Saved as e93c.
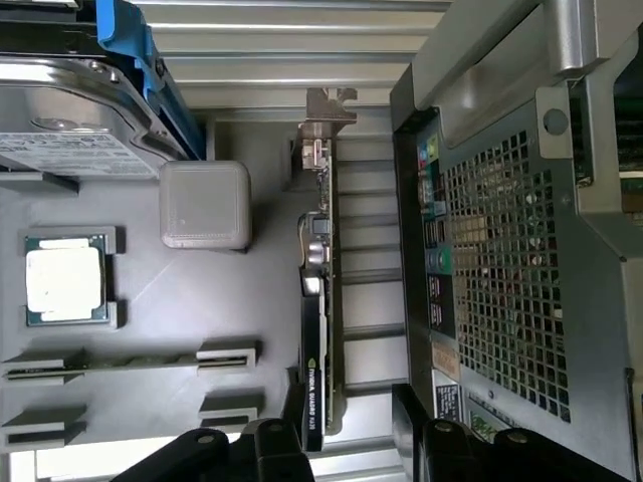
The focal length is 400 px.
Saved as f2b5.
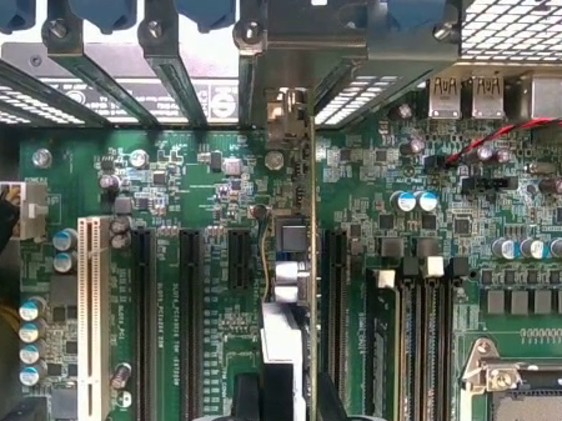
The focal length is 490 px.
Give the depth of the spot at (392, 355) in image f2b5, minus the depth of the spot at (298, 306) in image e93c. -2.0 inches
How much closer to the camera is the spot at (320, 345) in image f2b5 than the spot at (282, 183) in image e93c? 2.2 inches
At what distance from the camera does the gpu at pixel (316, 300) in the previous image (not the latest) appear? approximately 7.5 inches
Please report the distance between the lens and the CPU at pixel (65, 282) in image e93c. approximately 9.4 inches
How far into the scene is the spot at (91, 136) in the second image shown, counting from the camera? approximately 8.1 inches
